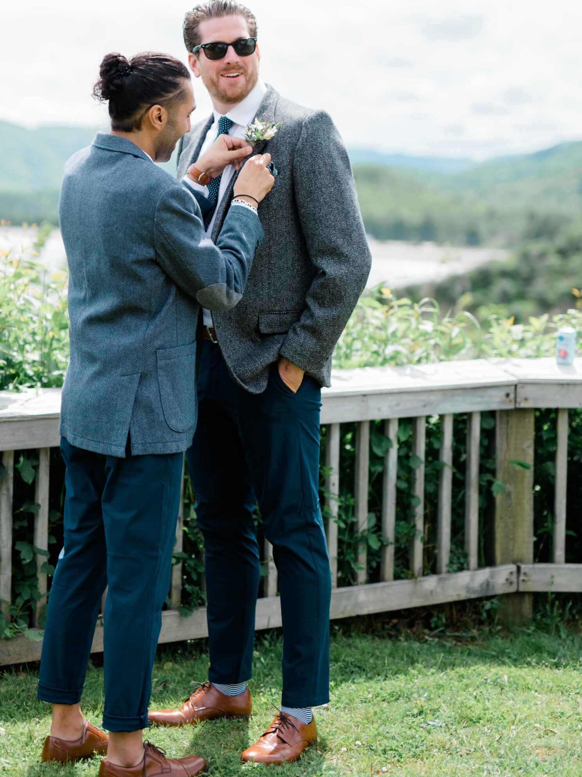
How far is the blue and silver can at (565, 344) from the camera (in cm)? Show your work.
Edges: (566, 326), (563, 367)
Actual size ≈ 16.9 cm
Size in the image = √((566 − 563)² + (367 − 326)²) = 41 px
Focal length ≈ 890 px
Depth = focal length × actual size ÷ size in the image = 890 × 16.9 ÷ 41 = 366.9 cm
